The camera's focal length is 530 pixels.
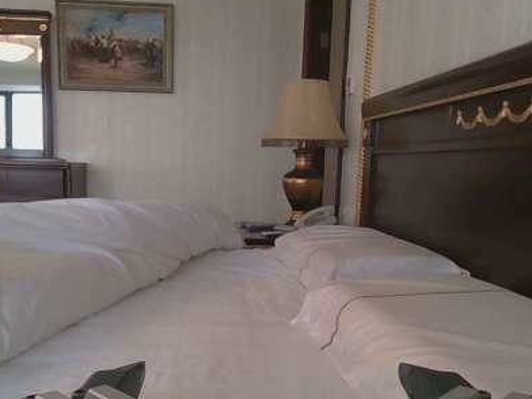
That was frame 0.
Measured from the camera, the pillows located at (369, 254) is one hundred forty-three centimetres away.
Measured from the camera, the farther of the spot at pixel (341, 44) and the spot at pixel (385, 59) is the spot at pixel (341, 44).
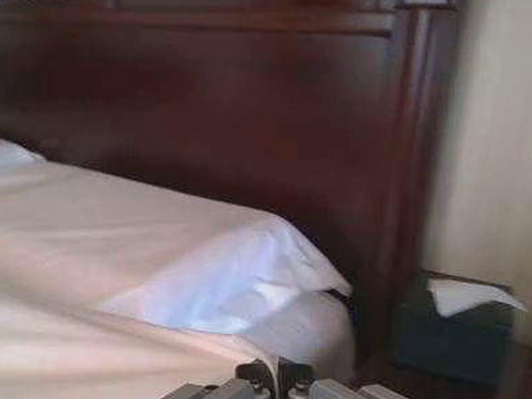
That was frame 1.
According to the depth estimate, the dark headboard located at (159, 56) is one hundred three centimetres from the camera.
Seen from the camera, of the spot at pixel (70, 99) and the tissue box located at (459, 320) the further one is the spot at pixel (70, 99).
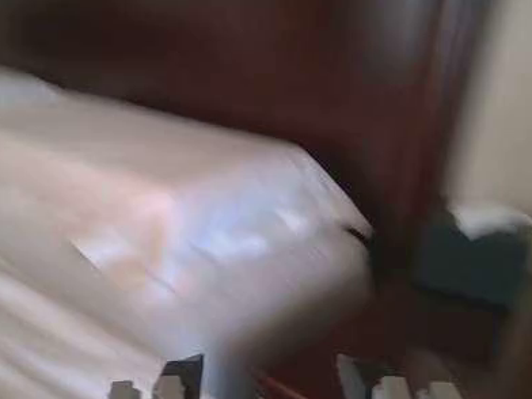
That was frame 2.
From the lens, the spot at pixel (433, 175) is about eighty-four centimetres away.
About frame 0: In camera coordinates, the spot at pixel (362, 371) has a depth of seventy-nine centimetres.
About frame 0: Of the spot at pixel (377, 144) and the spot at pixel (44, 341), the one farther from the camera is the spot at pixel (377, 144).
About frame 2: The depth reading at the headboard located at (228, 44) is one hundred one centimetres.
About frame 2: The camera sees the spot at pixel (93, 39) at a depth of one hundred twenty-four centimetres.
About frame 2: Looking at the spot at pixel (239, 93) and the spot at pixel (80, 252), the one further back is the spot at pixel (239, 93).
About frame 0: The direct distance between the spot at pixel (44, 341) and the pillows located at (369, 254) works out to eighty-five centimetres.
